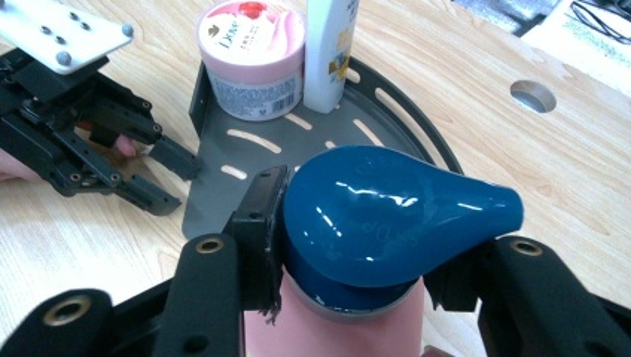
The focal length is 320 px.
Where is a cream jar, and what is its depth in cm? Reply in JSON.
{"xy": [253, 57], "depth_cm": 25.9}
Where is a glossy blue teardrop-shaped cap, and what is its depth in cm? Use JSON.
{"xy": [387, 223], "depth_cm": 6.8}
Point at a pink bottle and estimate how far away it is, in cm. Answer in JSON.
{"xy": [350, 319], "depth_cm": 8.3}
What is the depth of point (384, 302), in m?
0.079
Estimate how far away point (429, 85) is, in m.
0.357
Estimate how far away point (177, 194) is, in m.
0.272
